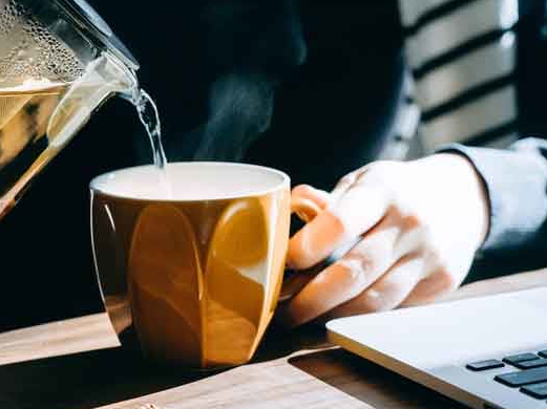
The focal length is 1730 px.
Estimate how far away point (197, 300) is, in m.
0.83
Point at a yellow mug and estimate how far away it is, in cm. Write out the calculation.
Pixel: (193, 258)
Edge pixels: (163, 361), (221, 163)
Span in pixels = √((221 − 163)² + (361 − 163)²) = 206 px
Actual span ≈ 10.0 cm
Distance = focal length × actual span ÷ span in pixels = 1730 × 10.0 ÷ 206 = 84.0 cm
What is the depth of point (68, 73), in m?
0.83
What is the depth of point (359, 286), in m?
0.90
